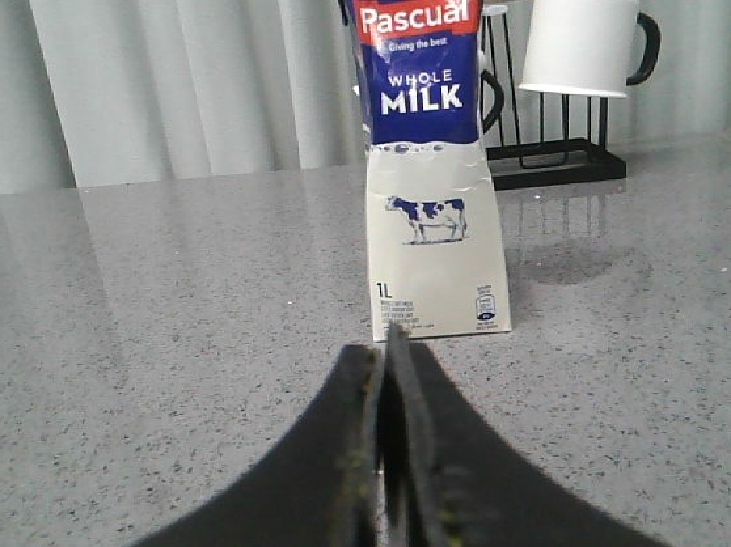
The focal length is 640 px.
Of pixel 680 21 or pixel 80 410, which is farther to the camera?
pixel 680 21

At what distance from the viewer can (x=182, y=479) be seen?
26.6 centimetres

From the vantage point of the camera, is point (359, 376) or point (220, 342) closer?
point (359, 376)

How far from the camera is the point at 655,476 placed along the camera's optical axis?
235 millimetres

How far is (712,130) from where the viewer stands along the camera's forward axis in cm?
74.0

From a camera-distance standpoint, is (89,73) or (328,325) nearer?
(328,325)

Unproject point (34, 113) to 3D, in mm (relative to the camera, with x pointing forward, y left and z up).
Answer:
(782, 398, 194)

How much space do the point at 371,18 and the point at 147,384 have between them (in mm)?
215

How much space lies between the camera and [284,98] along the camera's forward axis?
0.77 meters

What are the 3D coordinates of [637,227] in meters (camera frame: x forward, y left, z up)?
(0.474, -0.202, 0.035)

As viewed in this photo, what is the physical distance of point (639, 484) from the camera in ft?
0.77

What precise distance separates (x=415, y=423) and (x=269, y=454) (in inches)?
0.76

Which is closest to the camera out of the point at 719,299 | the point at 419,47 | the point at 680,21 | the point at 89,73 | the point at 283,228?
the point at 419,47

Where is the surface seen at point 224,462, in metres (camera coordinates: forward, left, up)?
(0.273, 0.058, -0.078)

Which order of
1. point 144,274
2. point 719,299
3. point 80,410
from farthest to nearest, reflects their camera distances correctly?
point 144,274
point 719,299
point 80,410

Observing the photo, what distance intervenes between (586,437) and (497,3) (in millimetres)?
457

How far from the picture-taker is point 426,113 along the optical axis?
28.8 centimetres

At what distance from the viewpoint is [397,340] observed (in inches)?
4.51

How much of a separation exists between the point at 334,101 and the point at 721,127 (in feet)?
1.51

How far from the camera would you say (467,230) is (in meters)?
0.32

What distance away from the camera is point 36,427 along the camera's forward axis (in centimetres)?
31.5

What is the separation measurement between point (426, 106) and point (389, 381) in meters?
0.20

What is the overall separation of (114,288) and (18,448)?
0.628 feet
